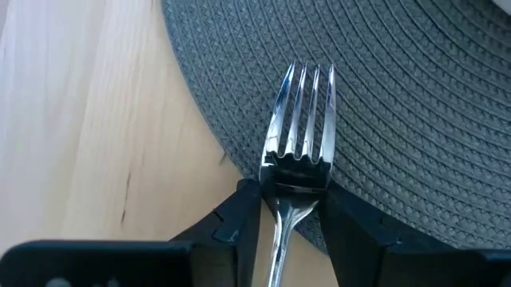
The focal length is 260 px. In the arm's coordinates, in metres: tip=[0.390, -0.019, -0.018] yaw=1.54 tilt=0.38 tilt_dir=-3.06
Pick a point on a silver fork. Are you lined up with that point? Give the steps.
Silver fork: at (293, 177)
Where the gripper would land: (281, 191)
Offset right in the image: about 0.004 m
Offset up in the image: about 0.007 m
Image right, in the arm's axes = (cos(yaw), sin(yaw)) = (cos(1.54), sin(1.54)) = (0.031, 1.000)
Image up, in the arm's axes = (-sin(yaw), cos(yaw)) = (-1.000, 0.031)
Move = offset right * image right + offset up * image up = 0.004 * (0.031, 1.000) + 0.007 * (-1.000, 0.031) = (-0.007, 0.004) m
Goal = tip + move = (0.390, -0.019) + (-0.007, 0.004) = (0.383, -0.015) m
Distance to move = sqrt((-0.007)^2 + 0.004^2) = 0.008 m
Lined up (within 0.02 m)? 0.008 < 0.02, so yes
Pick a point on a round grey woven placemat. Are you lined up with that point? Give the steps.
Round grey woven placemat: at (415, 104)
Where the gripper would land: (281, 191)
Offset right in the image: about 0.051 m
Offset up in the image: about 0.035 m
Image right, in the arm's axes = (cos(yaw), sin(yaw)) = (cos(1.54), sin(1.54)) = (0.031, 1.000)
Image up, in the arm's axes = (-sin(yaw), cos(yaw)) = (-1.000, 0.031)
Move = offset right * image right + offset up * image up = 0.051 * (0.031, 1.000) + 0.035 * (-1.000, 0.031) = (-0.033, 0.052) m
Goal = tip + move = (0.390, -0.019) + (-0.033, 0.052) = (0.357, 0.033) m
Distance to move = sqrt((-0.033)^2 + 0.052^2) = 0.062 m
Lined up (within 0.02 m)? 0.062 >= 0.02, so no
